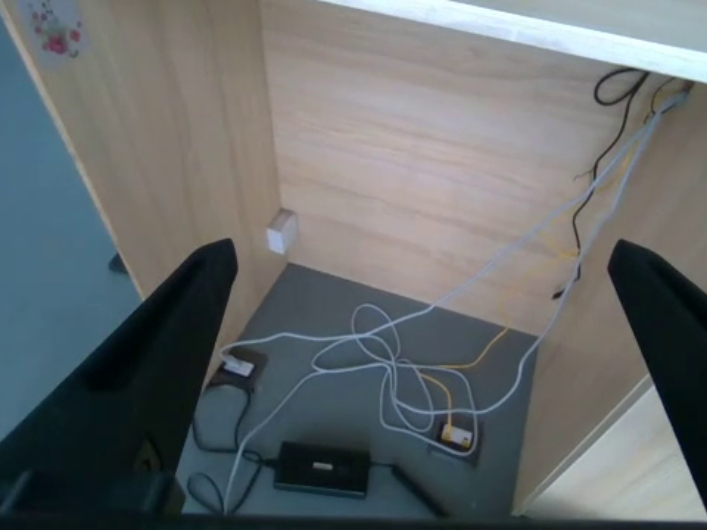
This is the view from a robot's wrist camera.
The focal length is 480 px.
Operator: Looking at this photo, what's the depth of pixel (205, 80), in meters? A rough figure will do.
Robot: Around 0.81 m.
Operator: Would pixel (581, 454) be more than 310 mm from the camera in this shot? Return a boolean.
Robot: true
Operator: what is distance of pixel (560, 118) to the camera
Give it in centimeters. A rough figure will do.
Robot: Roughly 85 cm from the viewpoint.
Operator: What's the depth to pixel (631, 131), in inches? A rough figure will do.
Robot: It's 32 in away.
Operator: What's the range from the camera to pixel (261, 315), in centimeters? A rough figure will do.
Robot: Its depth is about 130 cm.
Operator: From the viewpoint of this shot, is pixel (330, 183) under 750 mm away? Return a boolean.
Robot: false
